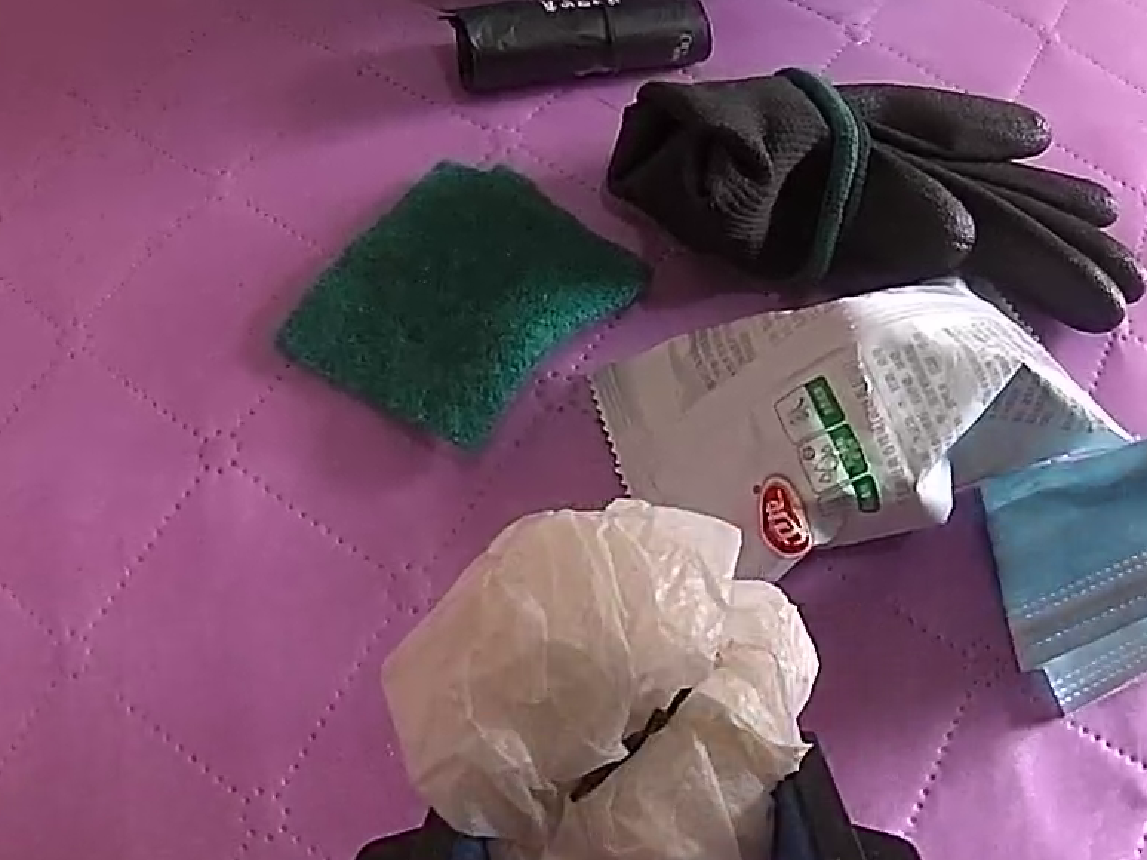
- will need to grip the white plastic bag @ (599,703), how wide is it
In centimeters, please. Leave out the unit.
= 4.9
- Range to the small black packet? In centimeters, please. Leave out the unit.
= 23.2
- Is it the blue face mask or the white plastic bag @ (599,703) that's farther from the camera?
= blue face mask
